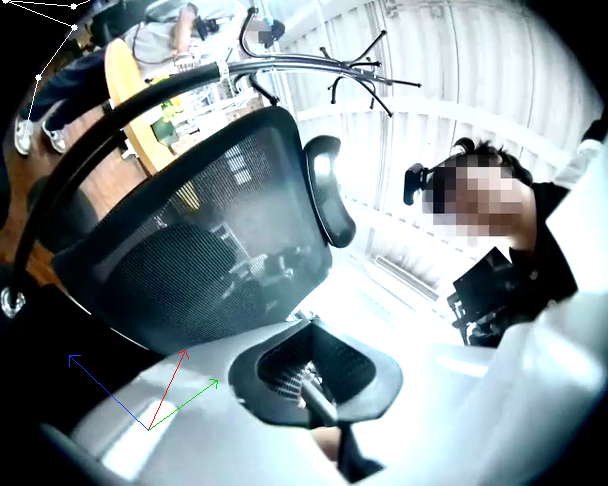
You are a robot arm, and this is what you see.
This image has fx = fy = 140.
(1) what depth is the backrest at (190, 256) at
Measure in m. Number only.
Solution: 0.18
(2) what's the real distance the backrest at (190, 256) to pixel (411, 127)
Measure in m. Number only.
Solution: 2.14
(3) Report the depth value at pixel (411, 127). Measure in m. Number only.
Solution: 1.14
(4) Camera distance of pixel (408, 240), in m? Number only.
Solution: 1.91
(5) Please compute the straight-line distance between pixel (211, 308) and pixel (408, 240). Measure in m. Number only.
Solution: 2.40
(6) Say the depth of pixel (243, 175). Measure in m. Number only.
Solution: 0.22
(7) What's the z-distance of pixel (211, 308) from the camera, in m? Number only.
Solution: 0.22
